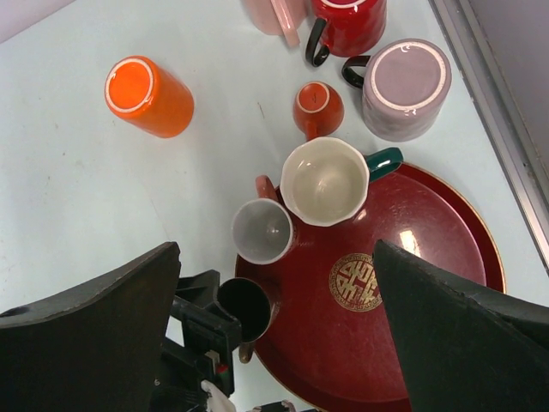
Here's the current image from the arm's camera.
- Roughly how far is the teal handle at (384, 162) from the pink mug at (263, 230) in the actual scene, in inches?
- About 5.8 in
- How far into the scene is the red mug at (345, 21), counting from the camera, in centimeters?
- About 36.1 cm
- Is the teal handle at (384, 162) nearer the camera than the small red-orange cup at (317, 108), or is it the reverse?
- The teal handle
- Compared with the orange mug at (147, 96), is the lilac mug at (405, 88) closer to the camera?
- Yes
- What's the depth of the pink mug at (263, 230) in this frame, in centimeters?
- About 37.7 cm
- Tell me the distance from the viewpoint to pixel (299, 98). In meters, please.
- About 0.388 m
